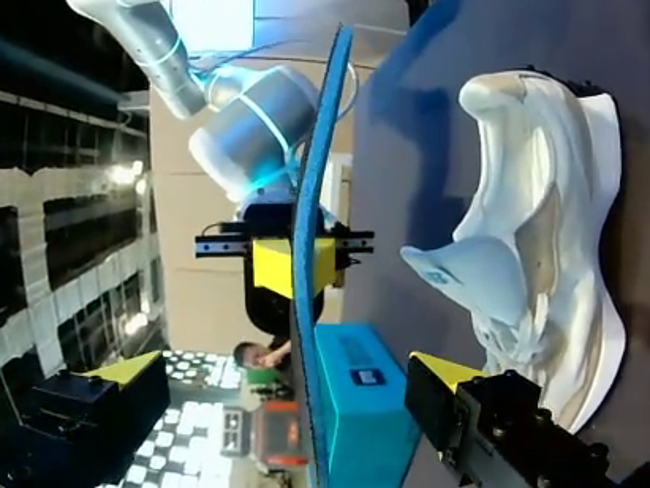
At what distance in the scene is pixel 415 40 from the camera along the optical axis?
52.5cm

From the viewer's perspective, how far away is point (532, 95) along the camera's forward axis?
16.3 cm

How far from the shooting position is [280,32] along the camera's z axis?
1895 millimetres

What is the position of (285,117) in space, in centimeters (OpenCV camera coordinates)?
(-4.6, -15.3, 38.2)

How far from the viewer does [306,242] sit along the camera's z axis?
12.6 centimetres

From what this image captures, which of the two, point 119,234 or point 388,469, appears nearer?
point 388,469

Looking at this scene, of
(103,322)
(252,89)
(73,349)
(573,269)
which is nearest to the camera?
(573,269)

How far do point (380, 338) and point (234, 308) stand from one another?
201.4 cm

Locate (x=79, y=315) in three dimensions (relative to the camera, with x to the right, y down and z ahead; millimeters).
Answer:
(-4485, 1385, 4881)

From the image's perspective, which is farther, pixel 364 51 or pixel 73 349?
pixel 73 349

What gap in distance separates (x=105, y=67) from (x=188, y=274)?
4.78 metres

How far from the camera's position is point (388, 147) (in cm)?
71.1

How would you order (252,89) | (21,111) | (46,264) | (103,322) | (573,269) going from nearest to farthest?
(573,269)
(252,89)
(21,111)
(46,264)
(103,322)

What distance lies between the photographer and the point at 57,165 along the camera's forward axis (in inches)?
156.52

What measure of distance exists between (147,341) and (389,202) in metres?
7.57

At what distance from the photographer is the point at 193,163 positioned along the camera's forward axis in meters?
2.10

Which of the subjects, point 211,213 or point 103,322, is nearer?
point 211,213

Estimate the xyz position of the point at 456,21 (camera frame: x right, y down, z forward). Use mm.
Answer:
(201, -317, 379)

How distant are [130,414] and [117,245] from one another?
7.21m

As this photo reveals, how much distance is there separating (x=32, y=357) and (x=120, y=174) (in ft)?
13.16

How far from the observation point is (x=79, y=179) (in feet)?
14.98

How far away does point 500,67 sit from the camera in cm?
30.4

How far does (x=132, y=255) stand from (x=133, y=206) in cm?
105.3
